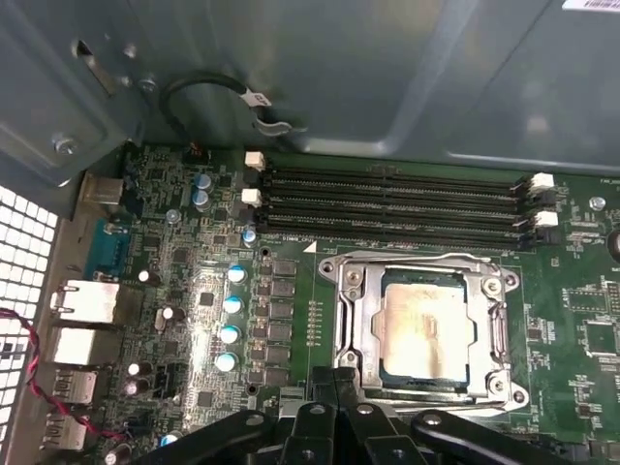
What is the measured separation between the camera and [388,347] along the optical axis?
0.179m

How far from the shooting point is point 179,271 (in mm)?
192

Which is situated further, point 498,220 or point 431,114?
point 498,220

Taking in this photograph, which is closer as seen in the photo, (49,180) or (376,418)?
(376,418)

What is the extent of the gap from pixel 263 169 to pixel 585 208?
0.576 feet

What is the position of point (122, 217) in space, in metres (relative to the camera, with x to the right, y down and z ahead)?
(-0.094, -0.010, 0.195)

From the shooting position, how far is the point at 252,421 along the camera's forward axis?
0.107 m

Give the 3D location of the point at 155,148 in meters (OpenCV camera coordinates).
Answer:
(-0.083, -0.048, 0.210)

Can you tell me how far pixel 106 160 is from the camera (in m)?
0.189

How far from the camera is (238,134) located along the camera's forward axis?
0.651 ft

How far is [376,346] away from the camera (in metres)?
0.179

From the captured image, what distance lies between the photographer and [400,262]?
0.194 m

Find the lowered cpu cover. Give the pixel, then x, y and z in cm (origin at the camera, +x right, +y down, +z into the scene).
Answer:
[501, 334], at (9.3, 4.7, 18.3)

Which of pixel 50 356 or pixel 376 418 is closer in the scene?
pixel 376 418

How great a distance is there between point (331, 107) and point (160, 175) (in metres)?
0.098

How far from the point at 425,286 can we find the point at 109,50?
0.538ft

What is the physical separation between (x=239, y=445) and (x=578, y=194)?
0.216 meters

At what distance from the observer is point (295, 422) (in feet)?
0.350
